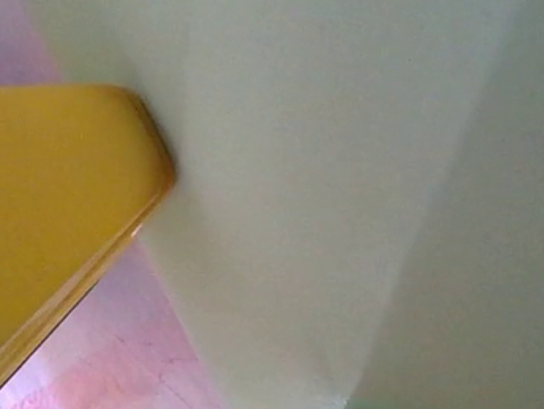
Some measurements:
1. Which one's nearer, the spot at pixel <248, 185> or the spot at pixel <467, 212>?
Out of the spot at pixel <248, 185> and the spot at pixel <467, 212>, closest to the camera is the spot at pixel <467, 212>.
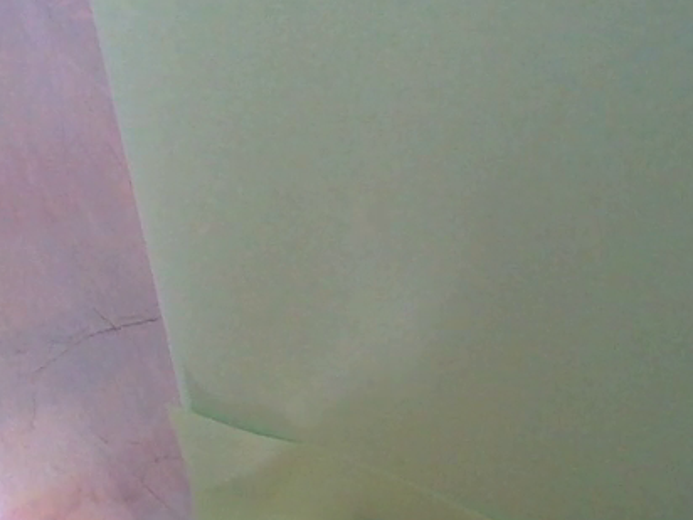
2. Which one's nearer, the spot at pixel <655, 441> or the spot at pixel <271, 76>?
Out of the spot at pixel <655, 441> and the spot at pixel <271, 76>, closest to the camera is the spot at pixel <655, 441>.
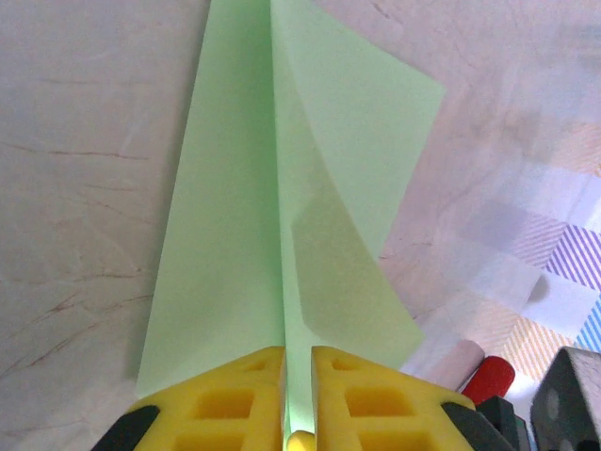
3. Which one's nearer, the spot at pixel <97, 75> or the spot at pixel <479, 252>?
Out of the spot at pixel <97, 75> and the spot at pixel <479, 252>, closest to the camera is the spot at pixel <97, 75>.
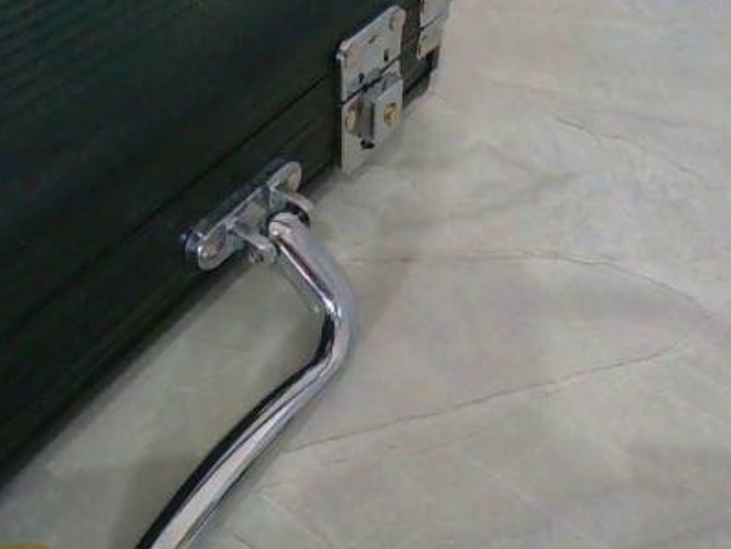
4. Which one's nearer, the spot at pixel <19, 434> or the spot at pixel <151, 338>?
Out of the spot at pixel <19, 434> and the spot at pixel <151, 338>, closest to the camera is the spot at pixel <19, 434>.
